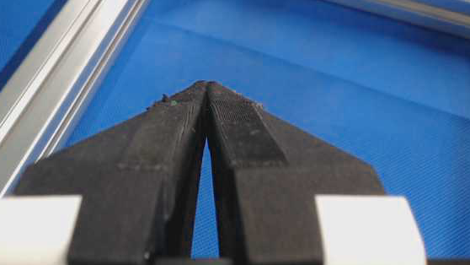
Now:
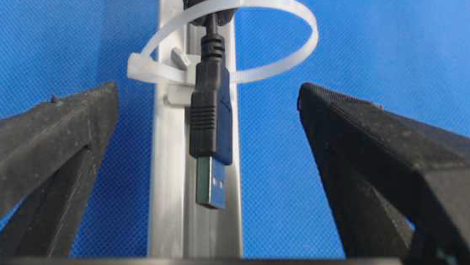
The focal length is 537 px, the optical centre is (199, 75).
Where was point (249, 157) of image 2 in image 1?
out of view
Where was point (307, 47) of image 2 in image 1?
out of view
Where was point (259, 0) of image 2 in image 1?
out of view
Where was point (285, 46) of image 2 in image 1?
out of view
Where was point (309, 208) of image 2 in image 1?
out of view
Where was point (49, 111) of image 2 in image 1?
on the gripper
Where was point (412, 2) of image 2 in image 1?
out of view
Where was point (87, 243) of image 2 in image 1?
out of view
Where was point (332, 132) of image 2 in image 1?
on the gripper
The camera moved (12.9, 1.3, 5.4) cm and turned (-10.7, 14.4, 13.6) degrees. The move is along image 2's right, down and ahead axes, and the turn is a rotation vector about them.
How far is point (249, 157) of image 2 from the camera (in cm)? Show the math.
In image 1: out of view, so can't triangulate
Estimated depth ≈ 21.1 cm
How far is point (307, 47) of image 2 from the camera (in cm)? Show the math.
In image 1: out of view, so can't triangulate
Estimated depth ≈ 17.5 cm
